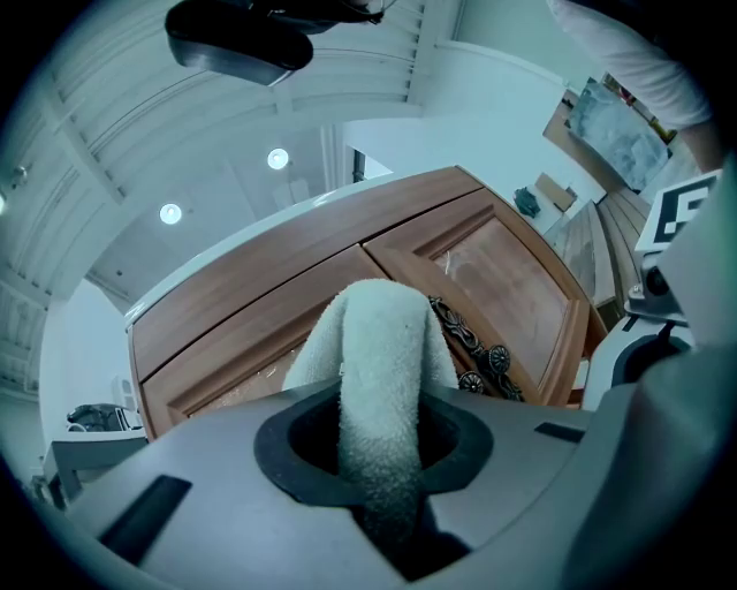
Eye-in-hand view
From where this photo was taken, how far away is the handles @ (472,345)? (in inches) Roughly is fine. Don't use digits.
five inches
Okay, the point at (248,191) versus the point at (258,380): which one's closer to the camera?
the point at (258,380)
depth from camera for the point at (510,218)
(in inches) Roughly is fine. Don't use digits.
nine inches
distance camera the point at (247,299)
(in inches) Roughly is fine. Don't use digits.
five inches
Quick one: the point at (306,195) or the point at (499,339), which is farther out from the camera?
the point at (306,195)
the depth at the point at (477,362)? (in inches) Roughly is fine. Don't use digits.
five inches
